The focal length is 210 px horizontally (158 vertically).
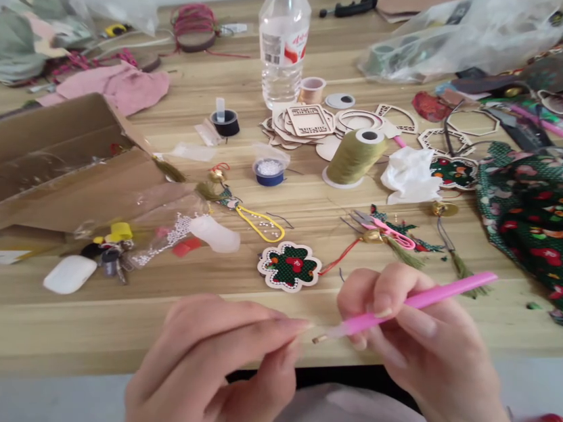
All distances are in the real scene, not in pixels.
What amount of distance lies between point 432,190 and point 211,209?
317 mm

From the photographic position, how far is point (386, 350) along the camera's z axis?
133 mm

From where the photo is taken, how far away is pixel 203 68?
1.511ft

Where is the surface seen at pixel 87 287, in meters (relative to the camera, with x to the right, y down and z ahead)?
(-0.264, 0.137, 0.268)

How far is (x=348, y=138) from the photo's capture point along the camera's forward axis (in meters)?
0.251

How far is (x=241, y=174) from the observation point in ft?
1.135

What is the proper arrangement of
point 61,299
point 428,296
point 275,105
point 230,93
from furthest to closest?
point 230,93, point 275,105, point 61,299, point 428,296

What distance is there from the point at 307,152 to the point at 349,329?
12.79 inches

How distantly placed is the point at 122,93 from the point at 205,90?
163mm

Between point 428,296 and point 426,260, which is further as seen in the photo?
point 426,260

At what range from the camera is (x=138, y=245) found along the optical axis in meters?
0.288

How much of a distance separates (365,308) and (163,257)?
0.895 feet

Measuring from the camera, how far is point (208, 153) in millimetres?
362

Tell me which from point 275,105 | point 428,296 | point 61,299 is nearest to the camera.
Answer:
point 428,296

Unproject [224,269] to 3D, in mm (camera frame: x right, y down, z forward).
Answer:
(-80, 106, 288)

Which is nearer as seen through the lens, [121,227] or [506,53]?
[121,227]

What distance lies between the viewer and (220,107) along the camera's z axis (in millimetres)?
337

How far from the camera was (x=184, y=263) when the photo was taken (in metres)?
0.289

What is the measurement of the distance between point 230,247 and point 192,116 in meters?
0.354

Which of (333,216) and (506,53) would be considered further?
(506,53)

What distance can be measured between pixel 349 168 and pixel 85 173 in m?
0.297

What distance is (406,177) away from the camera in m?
0.327

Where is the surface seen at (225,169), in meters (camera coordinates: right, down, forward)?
(-0.096, -0.093, 0.348)
